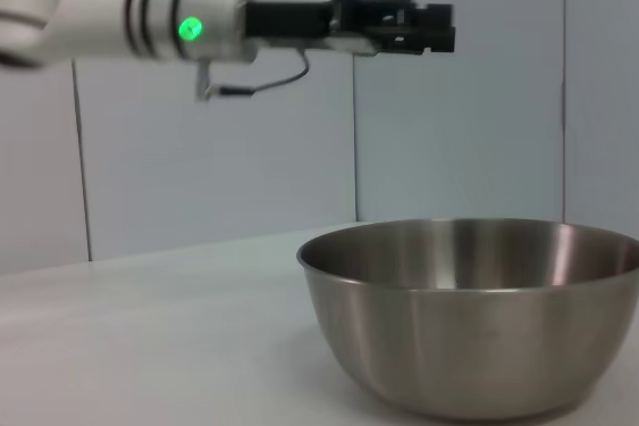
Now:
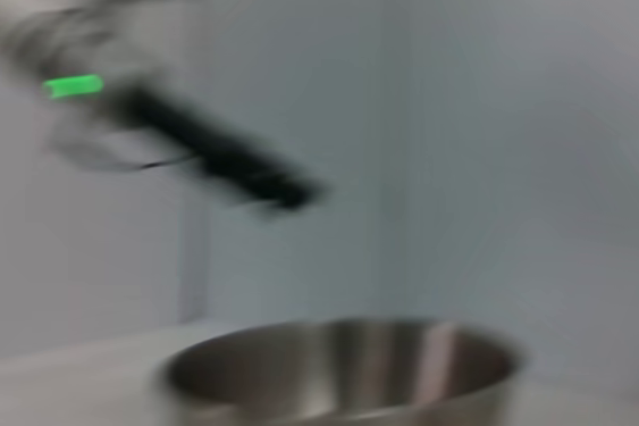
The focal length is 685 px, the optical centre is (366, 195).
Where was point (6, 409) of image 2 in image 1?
[209, 287]
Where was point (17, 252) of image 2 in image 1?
[212, 149]
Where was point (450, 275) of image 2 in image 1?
out of view
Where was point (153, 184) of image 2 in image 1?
[329, 87]
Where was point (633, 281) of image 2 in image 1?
out of view
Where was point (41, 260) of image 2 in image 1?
[232, 157]
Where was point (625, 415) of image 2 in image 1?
out of view
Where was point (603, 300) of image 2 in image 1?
out of view
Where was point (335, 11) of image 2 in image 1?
out of view
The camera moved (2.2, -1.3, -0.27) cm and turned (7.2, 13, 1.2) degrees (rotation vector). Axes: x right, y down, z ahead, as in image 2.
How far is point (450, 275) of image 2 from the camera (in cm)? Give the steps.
Same point in image 1: out of view, so can't triangulate
Estimated depth ~ 72.6 cm
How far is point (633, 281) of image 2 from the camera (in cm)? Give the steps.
Same point in image 1: out of view, so can't triangulate
Estimated depth ~ 59.5 cm
